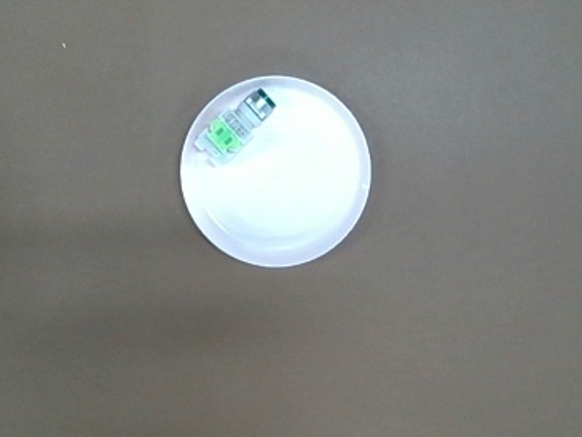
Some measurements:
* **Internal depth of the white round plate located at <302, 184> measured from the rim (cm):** 1.4 cm
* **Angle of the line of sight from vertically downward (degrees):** 7 degrees
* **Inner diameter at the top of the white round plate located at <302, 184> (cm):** 17.3 cm
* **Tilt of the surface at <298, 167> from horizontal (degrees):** 1 degree
